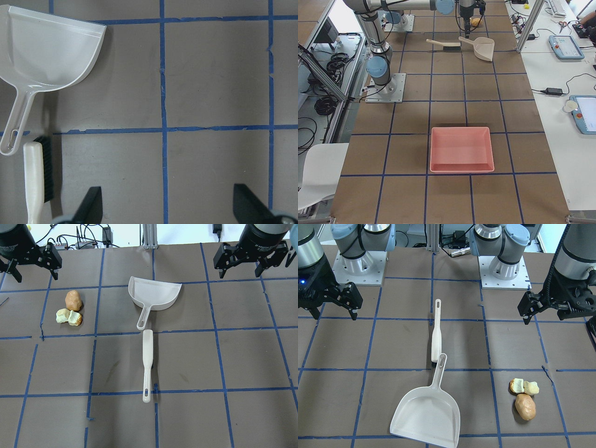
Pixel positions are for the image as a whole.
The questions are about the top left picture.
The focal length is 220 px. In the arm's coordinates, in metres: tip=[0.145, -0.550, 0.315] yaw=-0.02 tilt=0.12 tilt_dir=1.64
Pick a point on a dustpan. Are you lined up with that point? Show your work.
Dustpan: at (51, 52)
Where the gripper would land: (157, 139)
Offset right in the picture ≈ -0.226 m
Offset up in the picture ≈ 0.198 m
Picture right, in the arm's axes = (cos(yaw), sin(yaw)) = (cos(-0.02), sin(-0.02)) = (1.000, -0.020)
Picture up, in the arm's axes = (-sin(yaw), cos(yaw)) = (0.020, 1.000)
Move = offset right × picture right + offset up × picture up = -0.226 × (1.000, -0.020) + 0.198 × (0.020, 1.000) = (-0.222, 0.203) m
New position = tip + move = (0.145, -0.550) + (-0.222, 0.203) = (-0.077, -0.347) m
Distance to move = √((-0.222)² + 0.203²) = 0.301 m
Lined up (within 0.02 m)? 0.301 ≥ 0.02, so no
